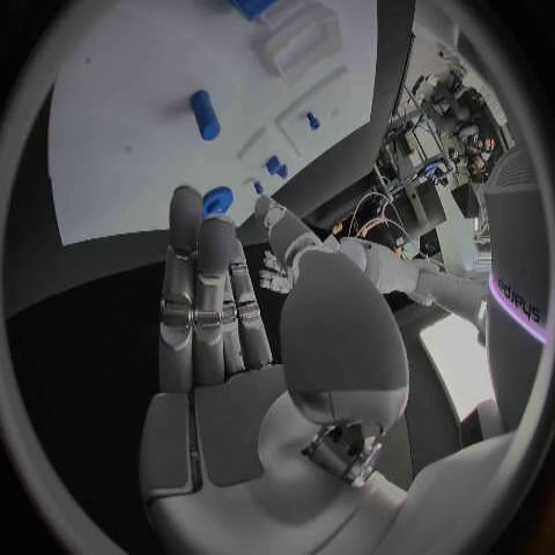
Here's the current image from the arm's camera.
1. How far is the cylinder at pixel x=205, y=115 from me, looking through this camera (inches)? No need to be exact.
3
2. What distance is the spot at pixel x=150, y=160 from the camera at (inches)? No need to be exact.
5
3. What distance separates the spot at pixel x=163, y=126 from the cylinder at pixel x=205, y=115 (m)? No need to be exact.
0.06
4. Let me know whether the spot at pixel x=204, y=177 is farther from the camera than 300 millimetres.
No.
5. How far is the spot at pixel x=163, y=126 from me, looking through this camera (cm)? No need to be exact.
10
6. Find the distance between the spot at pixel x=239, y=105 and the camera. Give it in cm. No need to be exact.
13
